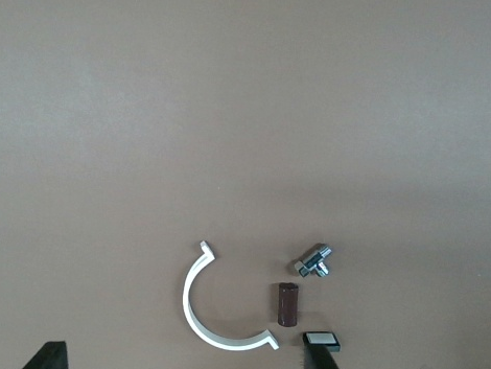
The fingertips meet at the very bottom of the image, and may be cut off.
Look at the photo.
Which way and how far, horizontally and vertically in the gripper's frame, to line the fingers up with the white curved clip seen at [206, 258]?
It's 0.2 cm right and 4.3 cm down in the gripper's frame.
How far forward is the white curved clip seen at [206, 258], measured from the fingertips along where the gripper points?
43.7 cm from the fingertips.
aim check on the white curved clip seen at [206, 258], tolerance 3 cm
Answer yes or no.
no
